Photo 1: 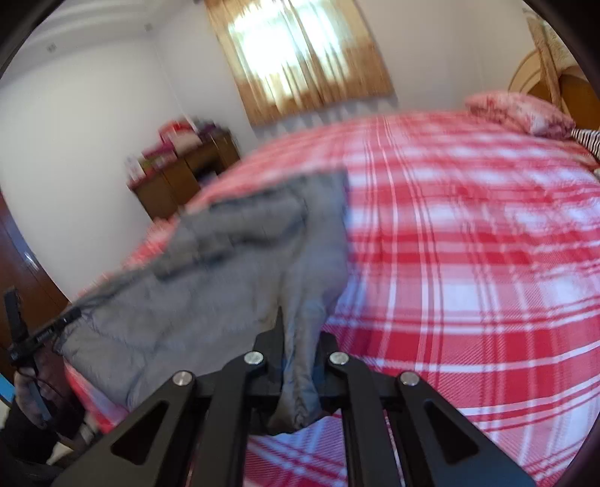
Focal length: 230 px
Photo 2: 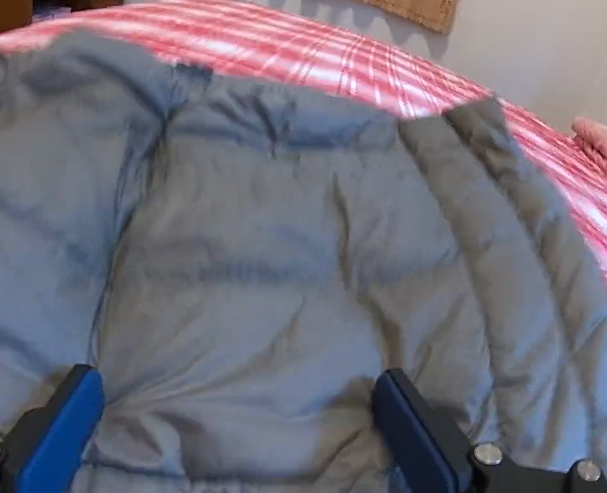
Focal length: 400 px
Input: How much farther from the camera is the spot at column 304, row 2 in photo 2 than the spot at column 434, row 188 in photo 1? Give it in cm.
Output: 147.6 centimeters
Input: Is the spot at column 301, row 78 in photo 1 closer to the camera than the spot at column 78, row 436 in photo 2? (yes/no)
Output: no
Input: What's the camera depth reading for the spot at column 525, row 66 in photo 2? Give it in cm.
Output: 174.2 centimeters
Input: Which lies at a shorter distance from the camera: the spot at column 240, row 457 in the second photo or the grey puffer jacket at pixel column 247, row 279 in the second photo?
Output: the spot at column 240, row 457 in the second photo
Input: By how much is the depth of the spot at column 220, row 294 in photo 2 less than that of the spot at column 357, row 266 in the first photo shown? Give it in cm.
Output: 15.3 centimeters
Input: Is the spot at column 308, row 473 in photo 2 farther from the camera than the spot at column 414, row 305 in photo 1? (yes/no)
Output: no
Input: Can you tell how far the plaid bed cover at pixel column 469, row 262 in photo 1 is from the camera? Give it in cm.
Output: 20.7 centimeters
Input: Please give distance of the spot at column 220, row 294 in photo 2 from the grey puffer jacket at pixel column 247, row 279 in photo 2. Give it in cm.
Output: 1.1 centimeters
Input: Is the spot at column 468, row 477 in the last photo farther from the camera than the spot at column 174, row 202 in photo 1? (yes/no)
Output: no
